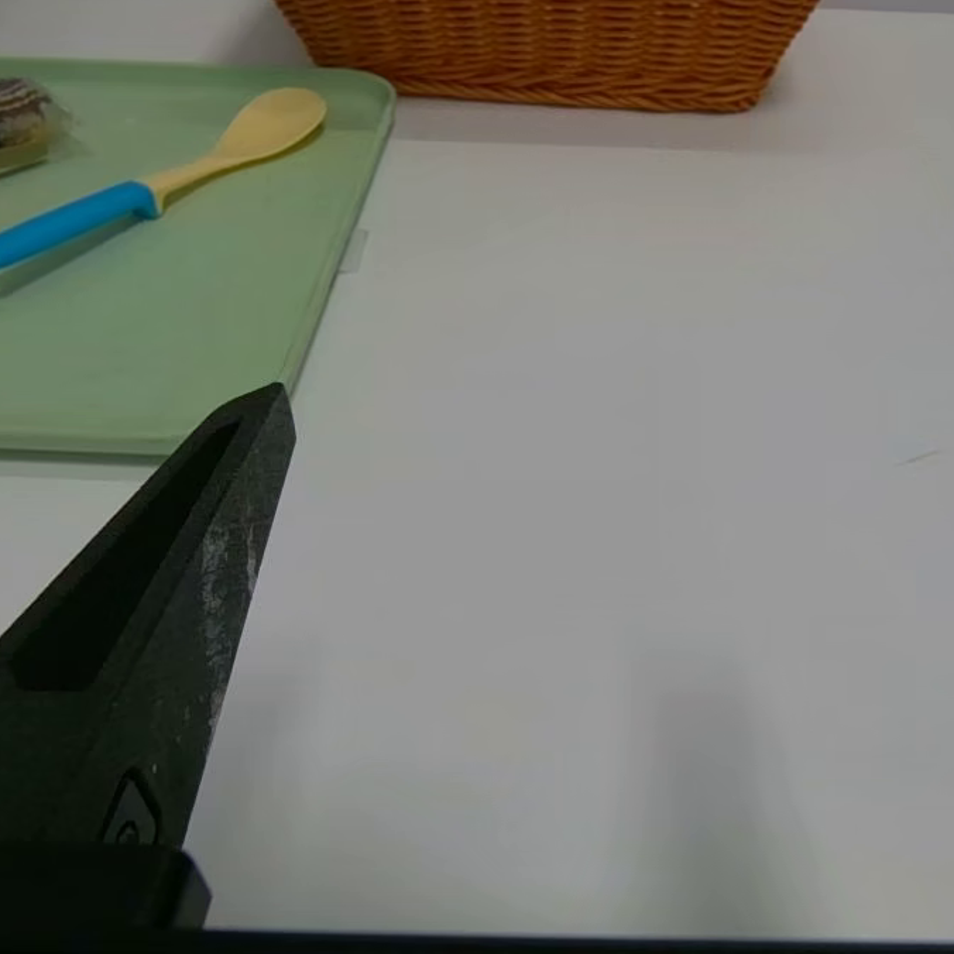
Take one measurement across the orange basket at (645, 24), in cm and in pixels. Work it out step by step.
Real size ≈ 24.0 cm
Edges: (291, 24), (802, 24)
Size in the image = 802 - 291 = 511 px
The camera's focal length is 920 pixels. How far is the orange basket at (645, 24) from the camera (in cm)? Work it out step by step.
Depth = focal length * real size / size in the image = 920 * 24.0 / 511 = 43.2 cm
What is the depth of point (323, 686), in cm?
22.2
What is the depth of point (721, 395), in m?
0.302
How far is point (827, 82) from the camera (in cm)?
49.2
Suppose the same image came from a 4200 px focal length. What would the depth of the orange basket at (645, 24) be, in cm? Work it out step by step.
Depth = focal length * real size / size in the image = 4200 * 24.0 / 511 = 197.3 cm
